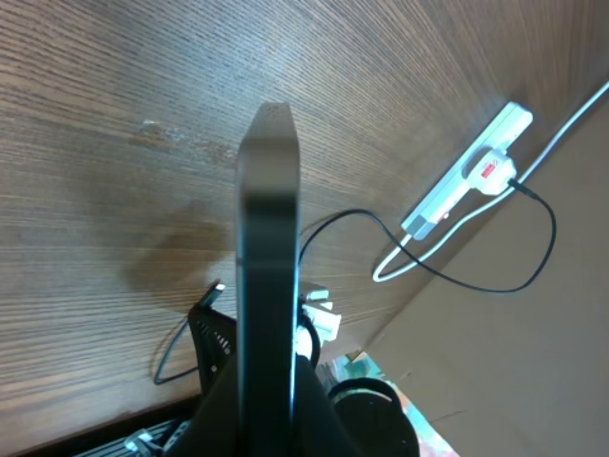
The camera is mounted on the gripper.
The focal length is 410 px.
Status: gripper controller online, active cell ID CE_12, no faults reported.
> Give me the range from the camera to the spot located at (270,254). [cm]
Somewhere near 5.9 centimetres.
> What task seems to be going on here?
It's unclear; no task is obvious.
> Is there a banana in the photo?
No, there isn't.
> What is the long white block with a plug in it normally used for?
Supplying power to plugged-in devices
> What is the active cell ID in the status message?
The active cell ID is CE_12.
